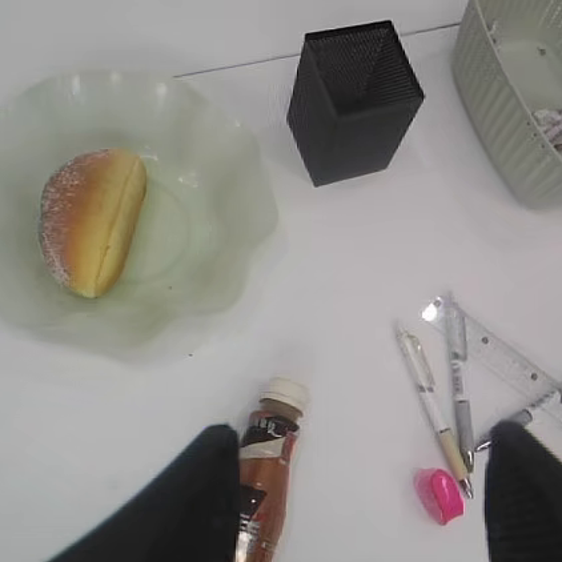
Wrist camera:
how far between the pink sharpener at column 436, row 486 and the bread at column 92, row 199
=> about 0.315 metres
real length of the bread?
=> about 0.105 metres
The pink sharpener — depth?
=> about 0.472 metres
